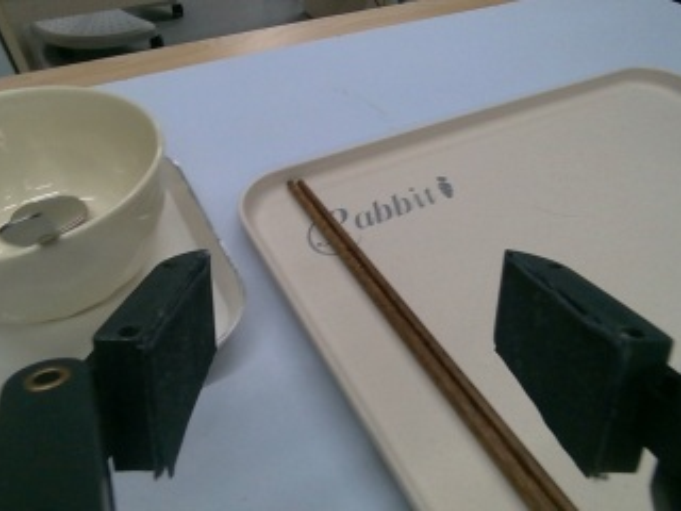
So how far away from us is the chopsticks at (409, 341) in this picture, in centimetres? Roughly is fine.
It's 21 cm away.
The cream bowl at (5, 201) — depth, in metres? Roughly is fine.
About 0.22 m.
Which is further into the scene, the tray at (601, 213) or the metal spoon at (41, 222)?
Looks like the tray.
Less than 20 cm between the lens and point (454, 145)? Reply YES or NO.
NO
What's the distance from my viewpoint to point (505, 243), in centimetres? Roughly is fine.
Point (505, 243) sits about 26 cm away.
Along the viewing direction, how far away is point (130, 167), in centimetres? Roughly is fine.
Roughly 23 cm.
